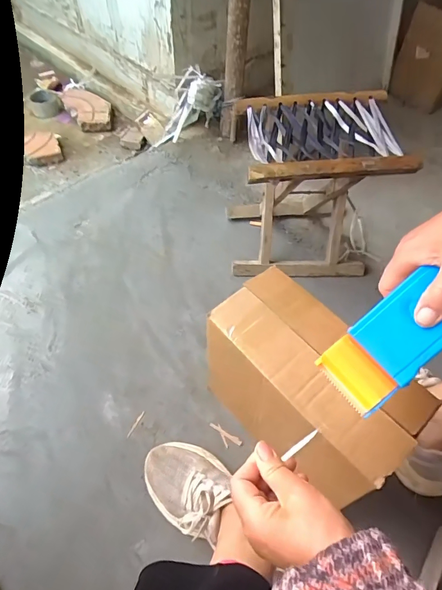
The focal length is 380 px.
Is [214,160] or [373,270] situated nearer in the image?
[373,270]

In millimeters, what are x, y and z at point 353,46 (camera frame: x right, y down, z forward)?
(430, -806, 1246)

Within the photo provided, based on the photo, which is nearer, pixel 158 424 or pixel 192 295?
pixel 158 424

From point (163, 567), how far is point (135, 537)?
20.0cm

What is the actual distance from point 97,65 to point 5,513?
123.8cm

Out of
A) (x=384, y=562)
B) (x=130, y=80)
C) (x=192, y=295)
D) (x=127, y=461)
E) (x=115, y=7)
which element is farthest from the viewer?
(x=130, y=80)

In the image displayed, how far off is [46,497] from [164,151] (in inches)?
32.68

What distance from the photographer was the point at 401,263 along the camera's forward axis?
0.325 m

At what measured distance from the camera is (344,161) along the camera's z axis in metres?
0.599

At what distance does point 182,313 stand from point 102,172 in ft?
1.605

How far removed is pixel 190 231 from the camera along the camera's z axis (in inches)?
34.03

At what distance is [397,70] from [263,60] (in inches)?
15.67

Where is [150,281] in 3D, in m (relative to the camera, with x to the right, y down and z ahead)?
(-0.144, -0.027, 0.785)

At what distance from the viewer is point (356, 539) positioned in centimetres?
25.1

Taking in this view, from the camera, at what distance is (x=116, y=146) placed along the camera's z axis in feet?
3.619

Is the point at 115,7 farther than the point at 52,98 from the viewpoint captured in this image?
No

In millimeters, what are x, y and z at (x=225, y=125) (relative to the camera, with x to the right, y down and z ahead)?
(13, -452, 1027)

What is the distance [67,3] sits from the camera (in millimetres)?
1140

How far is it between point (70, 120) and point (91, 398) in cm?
90.1

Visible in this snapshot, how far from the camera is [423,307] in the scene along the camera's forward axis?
11.70 inches

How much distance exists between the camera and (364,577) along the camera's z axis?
0.757 ft

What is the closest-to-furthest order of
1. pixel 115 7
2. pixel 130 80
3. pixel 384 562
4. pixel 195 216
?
pixel 384 562 → pixel 195 216 → pixel 115 7 → pixel 130 80

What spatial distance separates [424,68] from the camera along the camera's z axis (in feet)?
3.671
